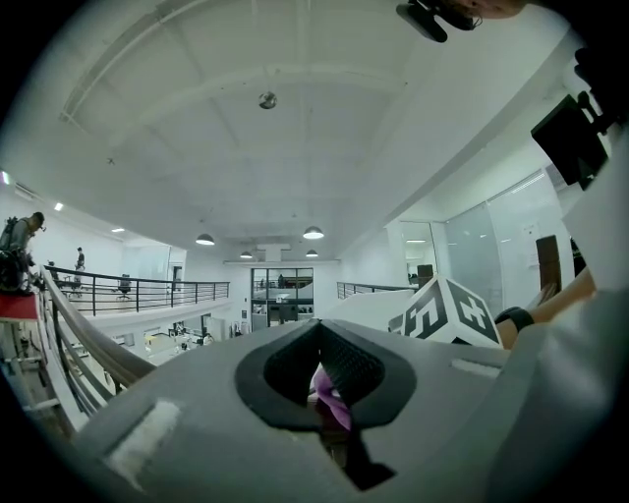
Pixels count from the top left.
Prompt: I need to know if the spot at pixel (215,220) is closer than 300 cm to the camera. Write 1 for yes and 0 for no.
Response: 0

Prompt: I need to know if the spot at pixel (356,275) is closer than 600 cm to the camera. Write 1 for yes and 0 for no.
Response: 1

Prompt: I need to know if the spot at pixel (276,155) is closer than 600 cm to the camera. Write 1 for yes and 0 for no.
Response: 1

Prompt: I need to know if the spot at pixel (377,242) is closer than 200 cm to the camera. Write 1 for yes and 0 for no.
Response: 0

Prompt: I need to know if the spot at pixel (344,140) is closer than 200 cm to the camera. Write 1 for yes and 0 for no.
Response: 0

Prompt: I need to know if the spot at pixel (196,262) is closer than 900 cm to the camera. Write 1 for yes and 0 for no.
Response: 1

